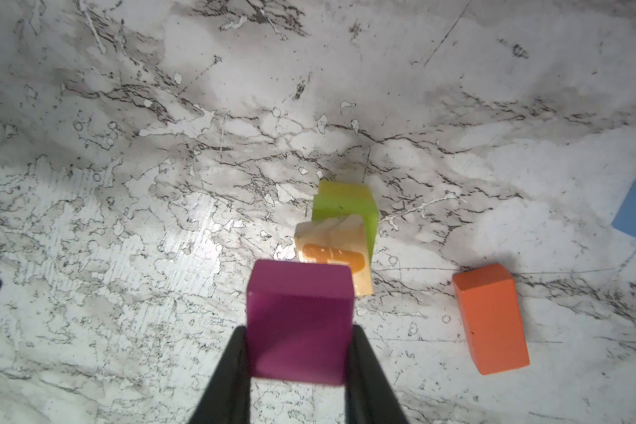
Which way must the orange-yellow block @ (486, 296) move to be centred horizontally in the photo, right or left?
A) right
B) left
B)
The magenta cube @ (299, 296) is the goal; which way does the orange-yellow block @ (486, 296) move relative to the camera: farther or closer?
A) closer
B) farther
A)
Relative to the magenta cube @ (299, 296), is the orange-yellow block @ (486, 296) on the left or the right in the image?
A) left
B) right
B)
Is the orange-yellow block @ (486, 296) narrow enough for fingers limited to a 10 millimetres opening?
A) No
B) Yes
A)
